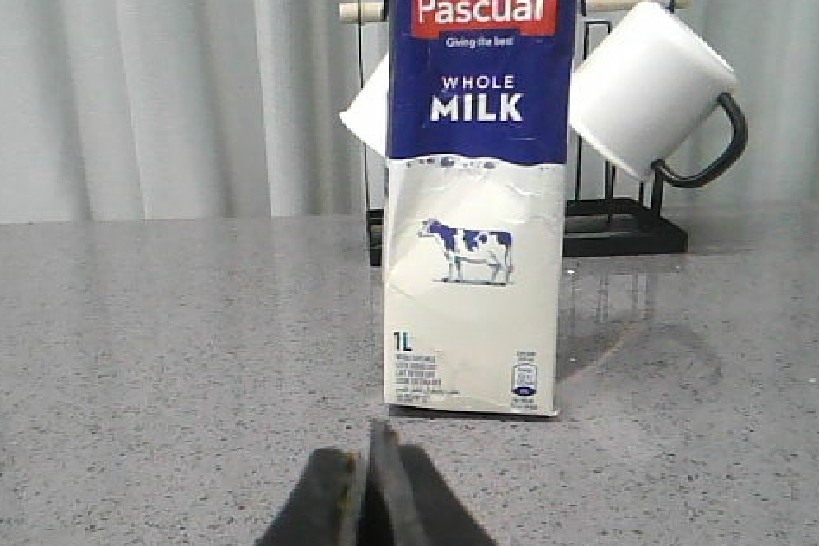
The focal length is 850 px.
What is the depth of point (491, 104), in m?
0.327
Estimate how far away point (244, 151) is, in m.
0.784
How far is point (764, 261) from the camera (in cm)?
57.3
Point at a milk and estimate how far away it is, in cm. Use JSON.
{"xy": [477, 178], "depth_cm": 33.5}
